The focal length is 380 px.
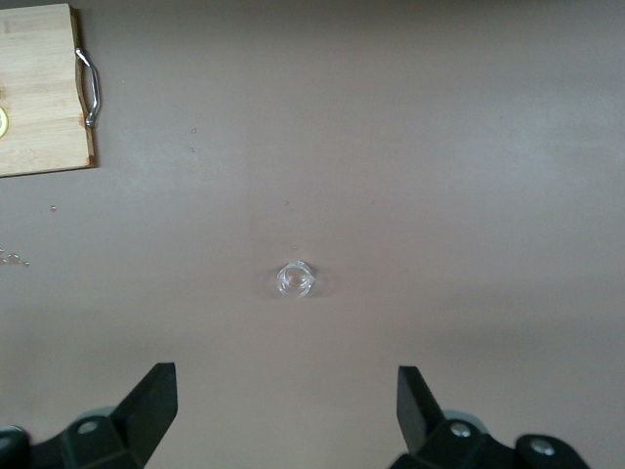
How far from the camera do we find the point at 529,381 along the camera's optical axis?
586 mm

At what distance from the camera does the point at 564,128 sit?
55.4 cm

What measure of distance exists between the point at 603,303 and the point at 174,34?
769mm

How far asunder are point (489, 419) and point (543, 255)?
0.893ft

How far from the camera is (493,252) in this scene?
22.53 inches

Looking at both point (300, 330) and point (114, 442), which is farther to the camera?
point (300, 330)

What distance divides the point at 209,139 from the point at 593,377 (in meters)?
0.70

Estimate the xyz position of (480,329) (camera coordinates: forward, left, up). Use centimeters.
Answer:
(58.3, -25.7, -14.5)

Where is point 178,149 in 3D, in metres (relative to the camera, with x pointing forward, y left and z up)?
(0.580, 0.211, 0.133)

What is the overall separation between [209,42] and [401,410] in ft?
1.92

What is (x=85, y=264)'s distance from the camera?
60.2 centimetres

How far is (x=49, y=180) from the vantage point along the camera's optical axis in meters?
0.59

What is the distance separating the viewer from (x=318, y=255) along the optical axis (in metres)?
0.58

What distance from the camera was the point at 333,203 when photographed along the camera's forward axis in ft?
1.89

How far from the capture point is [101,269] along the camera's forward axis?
1.975ft

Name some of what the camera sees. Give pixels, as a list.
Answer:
- tiny clear glass (296,281)

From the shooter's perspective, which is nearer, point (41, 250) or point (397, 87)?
point (397, 87)
